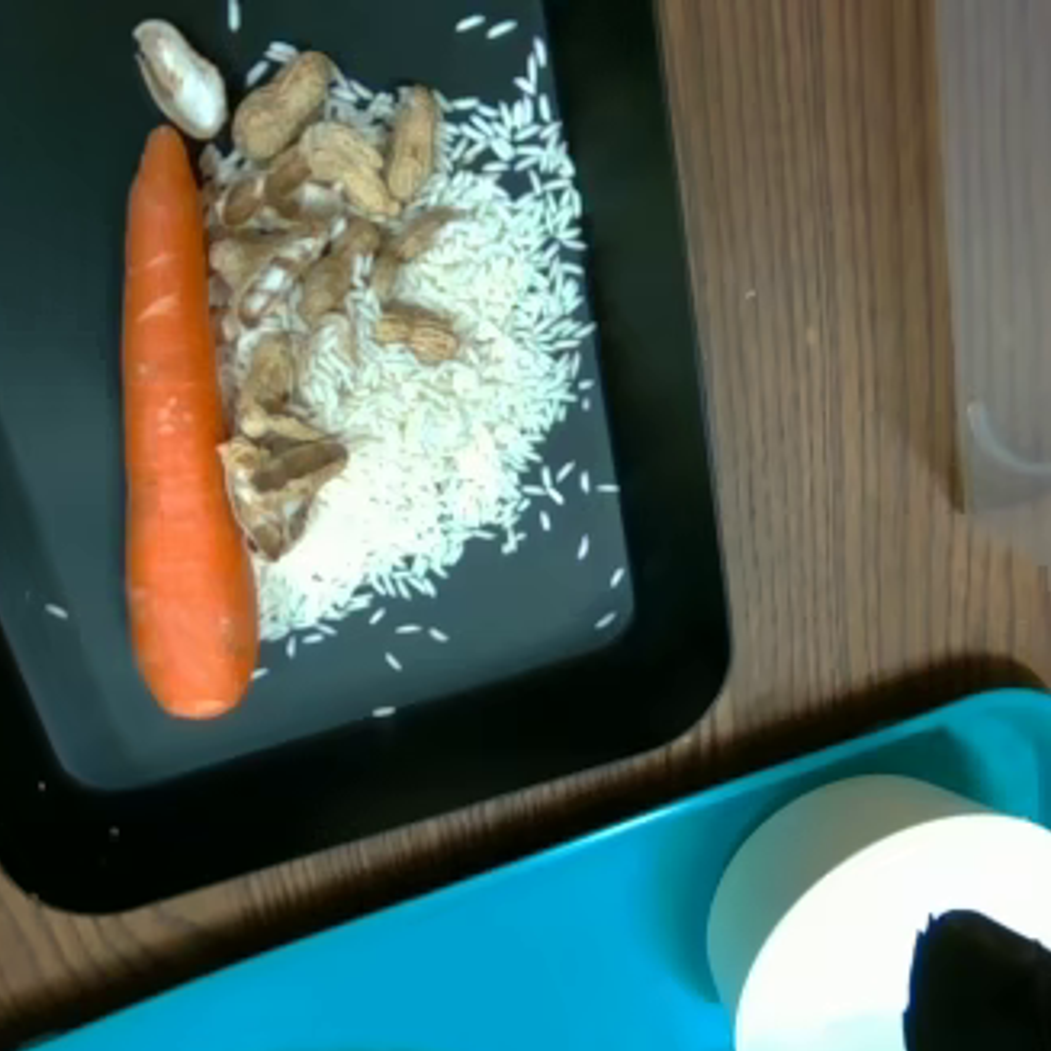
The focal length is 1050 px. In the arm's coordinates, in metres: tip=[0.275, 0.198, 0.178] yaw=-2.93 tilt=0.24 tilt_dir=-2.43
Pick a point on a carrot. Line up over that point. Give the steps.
Carrot: at (191, 567)
Where the gripper would land: (267, 501)
Error right in the picture ~ -0.017 m
Error up in the picture ~ -0.015 m
Picture right, in the arm's axes = (cos(yaw), sin(yaw)) = (cos(-2.93), sin(-2.93)) = (-0.978, -0.210)
Picture up, in the arm's axes = (-sin(yaw), cos(yaw)) = (0.210, -0.978)
Move = error right * picture right + error up * picture up = -0.017 * (-0.978, -0.210) + (-0.015) * (0.210, -0.978) = (0.013, 0.018) m
Goal = tip + move = (0.275, 0.198) + (0.013, 0.018) = (0.288, 0.216) m
Length of the move = sqrt(0.013**2 + 0.018**2) = 0.022 m
Lined up before the move (within 0.02 m)? 0.022 >= 0.02, so no
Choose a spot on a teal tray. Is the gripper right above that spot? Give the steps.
Teal tray: at (503, 994)
Where the gripper would land: (267, 501)
Error right in the picture ~ 0.073 m
Error up in the picture ~ -0.176 m
Picture right, in the arm's axes = (cos(yaw), sin(yaw)) = (cos(-2.93), sin(-2.93)) = (-0.978, -0.210)
Picture up, in the arm's axes = (-sin(yaw), cos(yaw)) = (0.210, -0.978)
Move = error right * picture right + error up * picture up = 0.073 * (-0.978, -0.210) + (-0.176) * (0.210, -0.978) = (-0.108, 0.157) m
Goal = tip + move = (0.275, 0.198) + (-0.108, 0.157) = (0.167, 0.355) m
Length of the move = sqrt((-0.108)**2 + 0.157**2) = 0.191 m
Lined up (within 0.02 m)? 0.191 >= 0.02, so no
